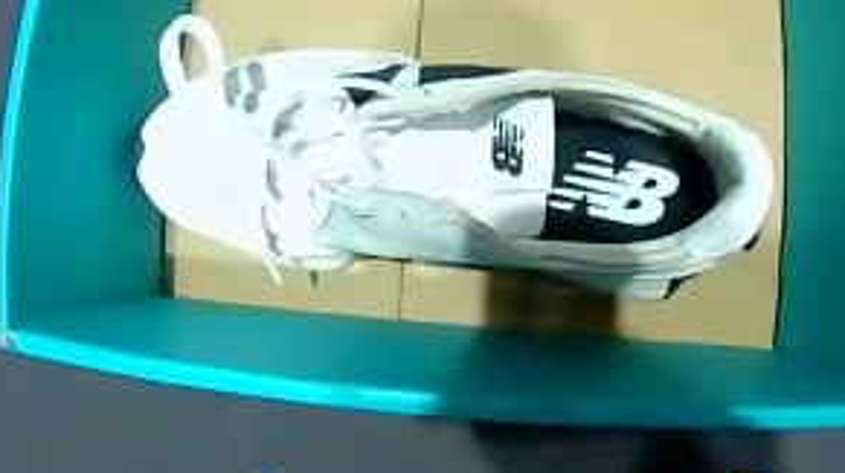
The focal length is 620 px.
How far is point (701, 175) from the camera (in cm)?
27.4
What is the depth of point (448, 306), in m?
0.323
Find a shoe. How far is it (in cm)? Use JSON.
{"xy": [315, 161], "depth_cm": 23.2}
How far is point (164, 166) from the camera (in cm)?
25.7
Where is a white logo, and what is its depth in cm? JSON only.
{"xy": [625, 195], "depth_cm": 27.3}
